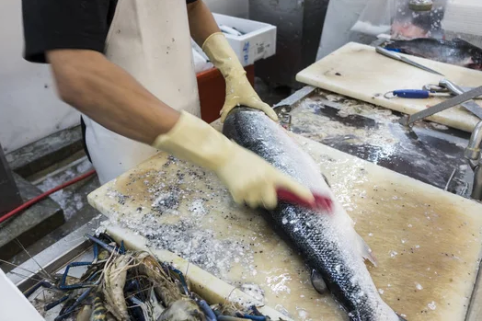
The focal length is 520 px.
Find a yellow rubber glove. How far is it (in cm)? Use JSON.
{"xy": [228, 163], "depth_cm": 97.4}
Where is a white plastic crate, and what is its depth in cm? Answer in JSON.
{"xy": [249, 39], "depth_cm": 202.2}
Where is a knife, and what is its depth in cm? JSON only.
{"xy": [404, 60], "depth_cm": 157.0}
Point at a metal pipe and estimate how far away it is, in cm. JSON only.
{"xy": [481, 157], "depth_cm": 104.9}
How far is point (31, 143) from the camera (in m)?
2.029
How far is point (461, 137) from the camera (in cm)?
128.9
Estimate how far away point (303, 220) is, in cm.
96.1
